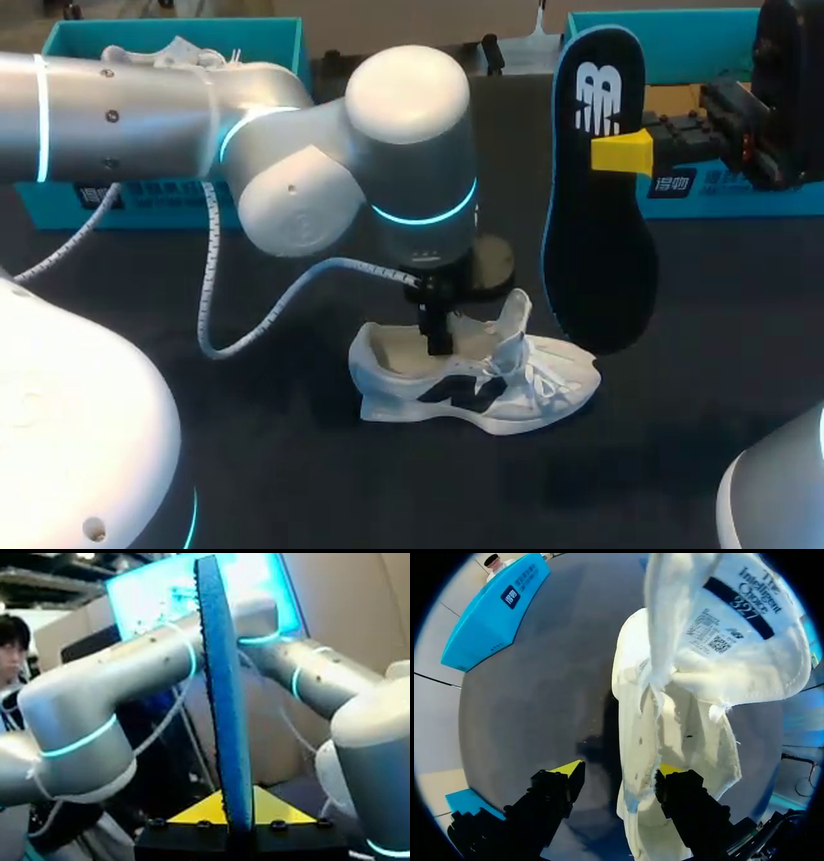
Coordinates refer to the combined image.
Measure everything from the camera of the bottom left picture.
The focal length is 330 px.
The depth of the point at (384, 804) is 0.19 m.
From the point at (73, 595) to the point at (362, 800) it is 6.73 m.
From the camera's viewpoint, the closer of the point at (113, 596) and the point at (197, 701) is the point at (113, 596).
